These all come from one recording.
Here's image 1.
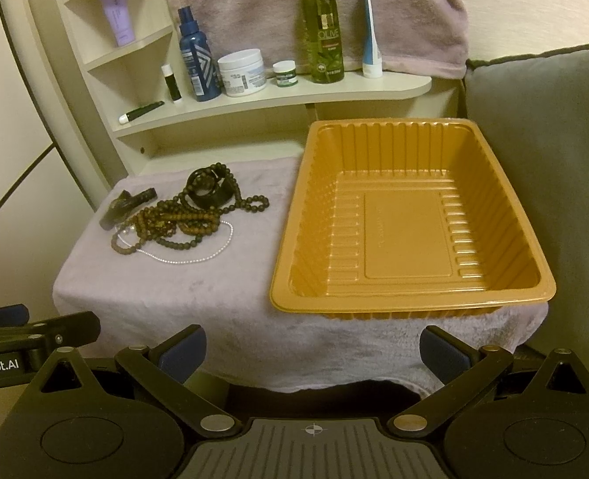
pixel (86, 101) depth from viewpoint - 51.5 centimetres
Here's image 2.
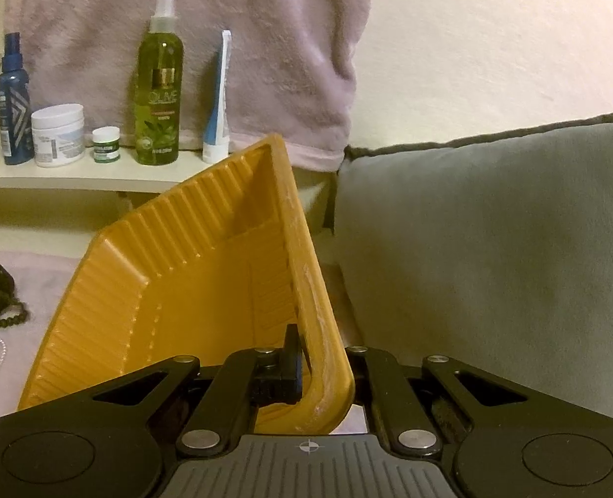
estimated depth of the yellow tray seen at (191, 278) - 29.3 centimetres
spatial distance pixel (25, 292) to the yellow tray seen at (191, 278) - 18.8 centimetres
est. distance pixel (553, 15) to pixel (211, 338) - 59.2 centimetres
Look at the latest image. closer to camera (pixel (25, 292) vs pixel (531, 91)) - pixel (25, 292)
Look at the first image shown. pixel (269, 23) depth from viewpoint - 39.5 centimetres
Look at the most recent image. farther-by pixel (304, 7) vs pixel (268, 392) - 22.7 centimetres
